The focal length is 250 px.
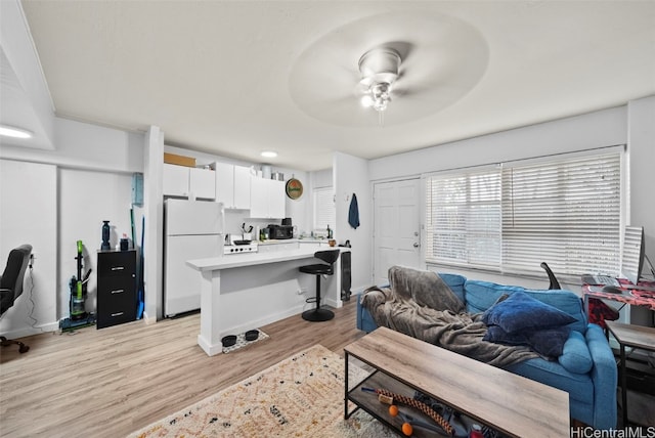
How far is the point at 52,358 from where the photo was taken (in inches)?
94.0

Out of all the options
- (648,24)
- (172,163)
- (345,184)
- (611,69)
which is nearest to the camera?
(648,24)

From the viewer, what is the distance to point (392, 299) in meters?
2.84

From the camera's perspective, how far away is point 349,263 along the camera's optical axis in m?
4.22

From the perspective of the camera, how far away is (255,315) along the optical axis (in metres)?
3.08

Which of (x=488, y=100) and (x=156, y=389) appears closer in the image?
(x=156, y=389)

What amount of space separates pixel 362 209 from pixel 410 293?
222cm

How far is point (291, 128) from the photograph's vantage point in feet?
10.7

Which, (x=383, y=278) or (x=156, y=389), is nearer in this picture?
(x=156, y=389)

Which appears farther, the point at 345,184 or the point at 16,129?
the point at 345,184

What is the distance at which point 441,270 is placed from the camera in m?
4.02

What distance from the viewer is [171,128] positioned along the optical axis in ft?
10.7

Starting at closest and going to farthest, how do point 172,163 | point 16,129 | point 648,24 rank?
point 648,24 → point 16,129 → point 172,163

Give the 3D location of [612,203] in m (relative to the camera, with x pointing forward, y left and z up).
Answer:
(2.70, -3.10, 0.17)

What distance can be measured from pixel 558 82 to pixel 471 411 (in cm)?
265

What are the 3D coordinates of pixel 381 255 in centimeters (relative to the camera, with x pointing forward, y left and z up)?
(480, -104, -70)

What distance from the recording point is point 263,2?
4.50 feet

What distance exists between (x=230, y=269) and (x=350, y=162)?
111 inches

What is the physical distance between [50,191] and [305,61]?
344 centimetres

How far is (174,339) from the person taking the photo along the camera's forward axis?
280 cm

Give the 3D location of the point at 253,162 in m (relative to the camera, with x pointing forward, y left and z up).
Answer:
(5.11, 1.53, 1.17)

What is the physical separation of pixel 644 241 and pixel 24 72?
207 inches

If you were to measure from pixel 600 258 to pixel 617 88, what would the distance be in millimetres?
1749
